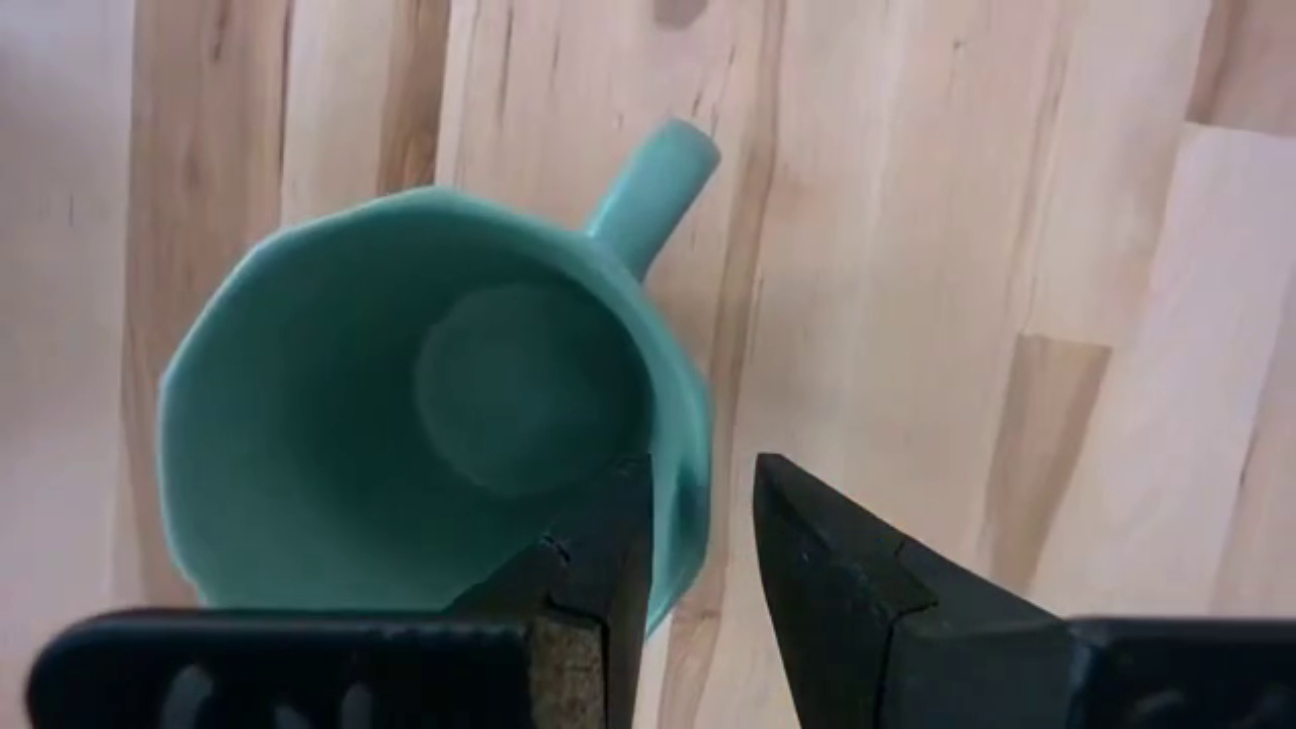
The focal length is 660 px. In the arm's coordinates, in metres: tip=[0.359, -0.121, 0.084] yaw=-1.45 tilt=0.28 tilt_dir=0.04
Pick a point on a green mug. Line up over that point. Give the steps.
Green mug: at (430, 361)
Spot straight below the gripper: (713, 484)
Offset right in the picture: about -0.072 m
Offset up in the picture: about 0.016 m
Picture right, in the arm's axes = (cos(yaw), sin(yaw)) = (cos(-1.45), sin(-1.45)) = (0.121, -0.993)
Picture up, in the arm's axes = (-sin(yaw), cos(yaw)) = (0.993, 0.121)
Move = offset right * picture right + offset up * picture up = -0.072 * (0.121, -0.993) + 0.016 * (0.993, 0.121) = (0.007, 0.073) m
Goal = tip + move = (0.359, -0.121) + (0.007, 0.073) = (0.366, -0.048) m
Length of the move = sqrt(0.007^2 + 0.073^2) = 0.073 m
Lined up before moving (within 0.02 m)? 0.073 >= 0.02, so no
